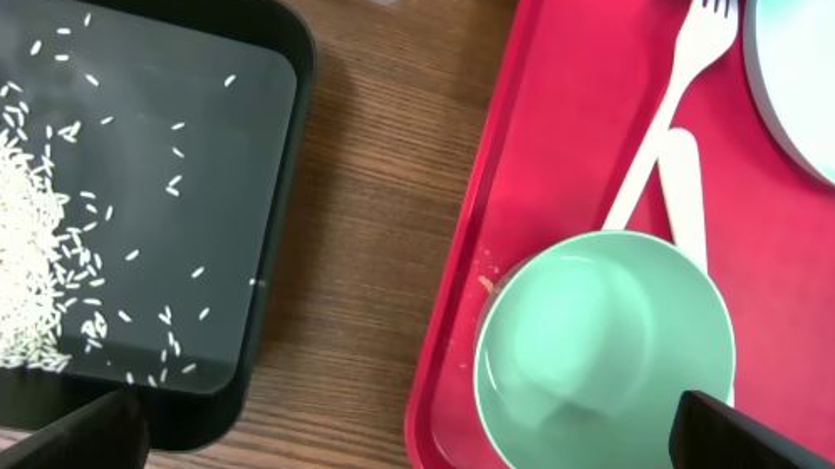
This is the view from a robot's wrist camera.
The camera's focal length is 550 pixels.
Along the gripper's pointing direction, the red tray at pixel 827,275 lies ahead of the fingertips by 190 millimetres.
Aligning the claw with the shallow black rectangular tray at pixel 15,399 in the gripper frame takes 166 millimetres left and 93 millimetres down.
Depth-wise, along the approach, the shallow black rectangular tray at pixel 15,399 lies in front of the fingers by 100 millimetres.
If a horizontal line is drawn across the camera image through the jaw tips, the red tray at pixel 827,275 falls above it.
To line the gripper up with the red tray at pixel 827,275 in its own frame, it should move 233 millimetres right and 86 millimetres down.
